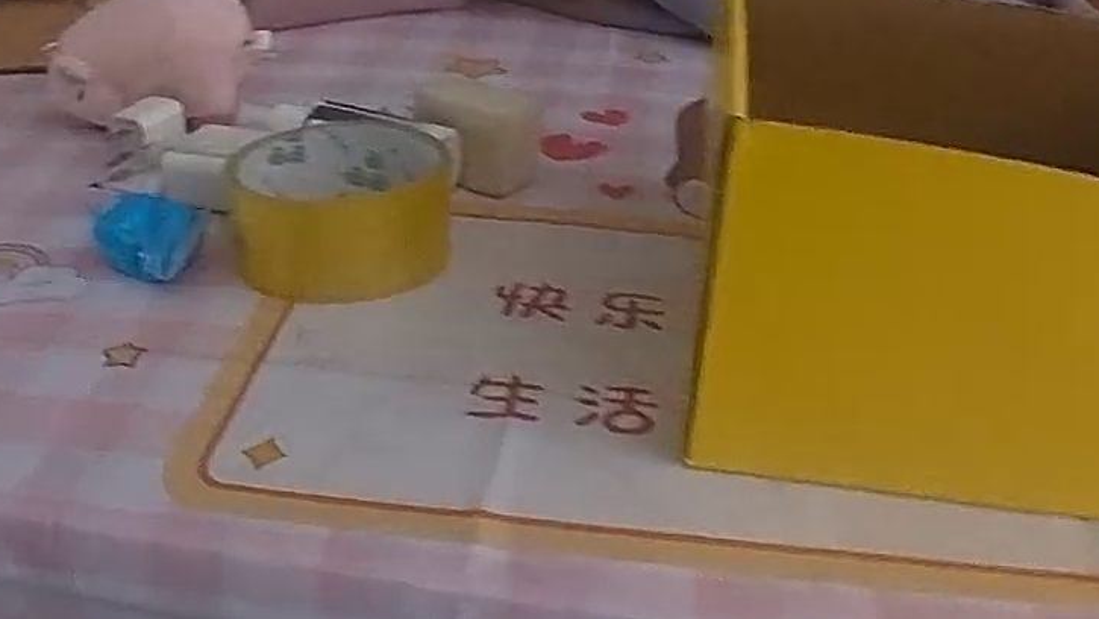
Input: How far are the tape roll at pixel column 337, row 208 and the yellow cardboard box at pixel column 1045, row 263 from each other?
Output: ~9.6 in
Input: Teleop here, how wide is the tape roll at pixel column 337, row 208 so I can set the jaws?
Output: ~3.3 in
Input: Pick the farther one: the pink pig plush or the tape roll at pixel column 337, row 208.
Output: the pink pig plush
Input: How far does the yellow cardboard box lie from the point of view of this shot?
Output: ~11.2 in
